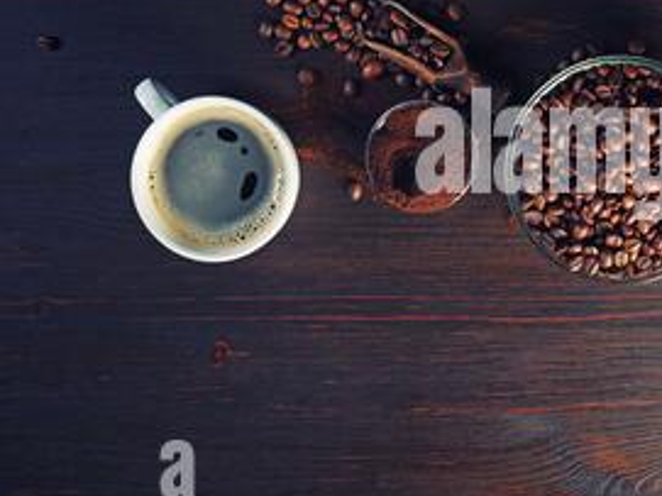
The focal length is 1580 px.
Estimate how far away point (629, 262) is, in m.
0.836
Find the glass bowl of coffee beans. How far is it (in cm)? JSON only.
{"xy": [619, 169], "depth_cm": 82.9}
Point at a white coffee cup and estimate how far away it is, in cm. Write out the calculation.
Pixel: (211, 174)
Edge pixels: (135, 89), (269, 240)
Apparent span = sqrt((269 - 135)^2 + (240 - 89)^2) = 202 px
Physical span: about 10.7 cm
Depth = focal length * physical span / apparent span = 1580 * 10.7 / 202 = 83.7 cm
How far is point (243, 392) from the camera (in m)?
0.875
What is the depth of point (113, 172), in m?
0.871
